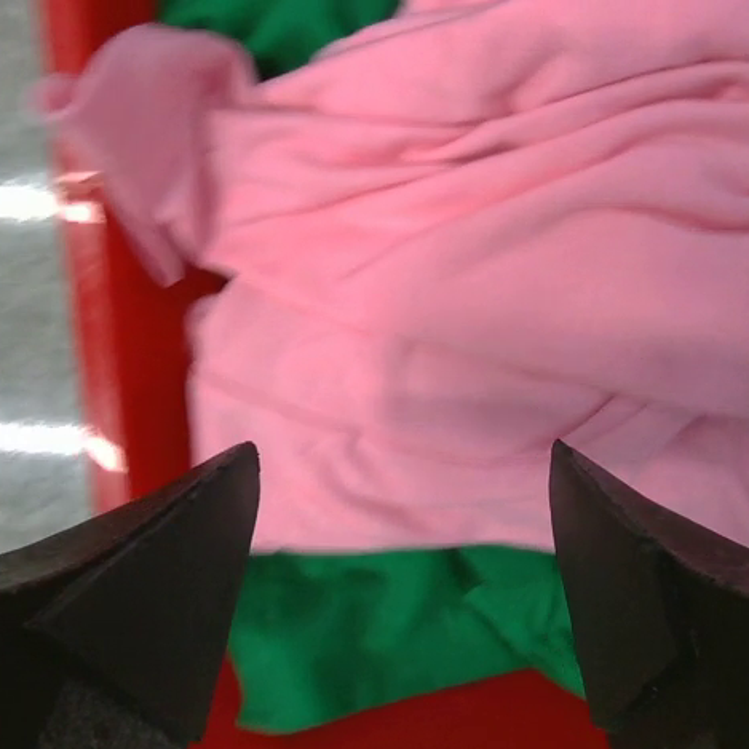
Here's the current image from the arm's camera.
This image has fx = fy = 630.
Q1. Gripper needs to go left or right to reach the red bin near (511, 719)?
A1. Right.

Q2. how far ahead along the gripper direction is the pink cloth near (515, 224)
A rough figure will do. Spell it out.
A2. Sixty-five millimetres.

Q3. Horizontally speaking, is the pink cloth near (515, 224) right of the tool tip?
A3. Yes.

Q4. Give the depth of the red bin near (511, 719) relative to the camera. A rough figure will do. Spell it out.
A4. Two hundred fifty-three millimetres.

